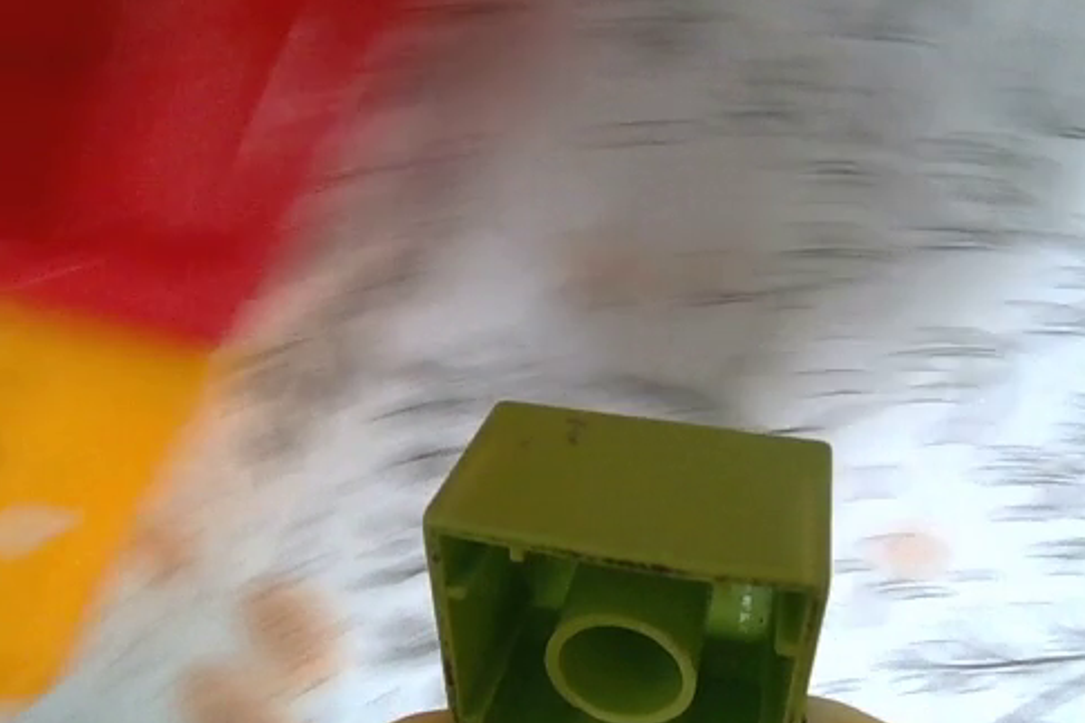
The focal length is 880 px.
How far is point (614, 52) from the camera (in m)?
0.129
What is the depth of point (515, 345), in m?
0.152
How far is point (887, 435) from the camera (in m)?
0.134
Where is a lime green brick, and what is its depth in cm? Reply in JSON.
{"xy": [564, 554], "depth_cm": 6.5}
